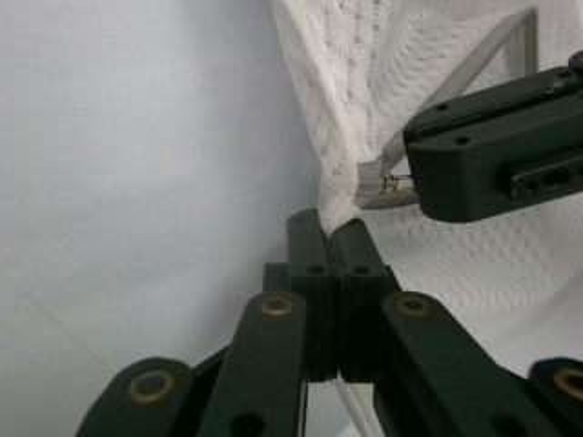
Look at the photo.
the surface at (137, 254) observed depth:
11.3 centimeters
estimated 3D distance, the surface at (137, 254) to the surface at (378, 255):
6.9 centimeters
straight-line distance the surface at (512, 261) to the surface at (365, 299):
14.7 centimeters
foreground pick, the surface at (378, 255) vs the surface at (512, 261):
The surface at (378, 255)
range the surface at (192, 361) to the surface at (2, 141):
7.9 centimeters
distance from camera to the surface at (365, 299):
7.8 centimeters
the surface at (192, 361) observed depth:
11.5 centimeters
